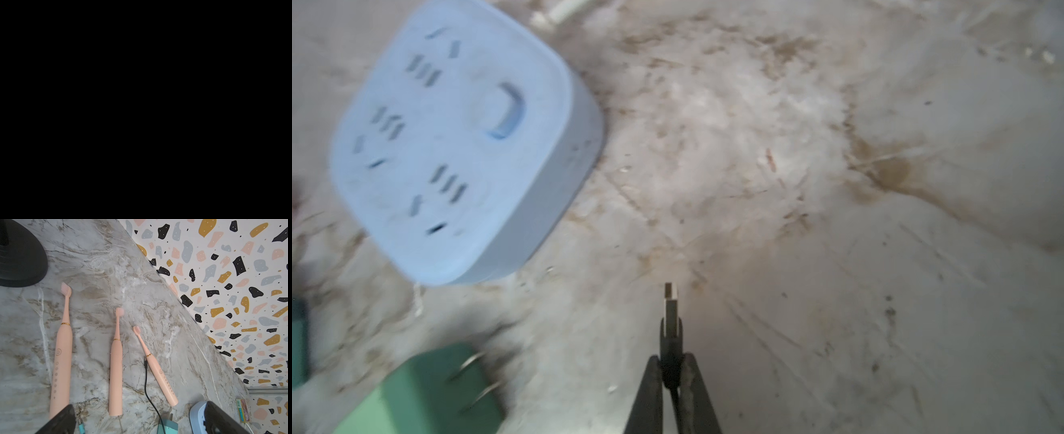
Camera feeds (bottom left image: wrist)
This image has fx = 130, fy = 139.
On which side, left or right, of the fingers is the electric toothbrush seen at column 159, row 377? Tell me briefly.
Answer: Hmm, right.
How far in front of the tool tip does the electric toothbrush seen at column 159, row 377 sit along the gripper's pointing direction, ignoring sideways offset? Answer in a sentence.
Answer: I'd say 17.7 centimetres.
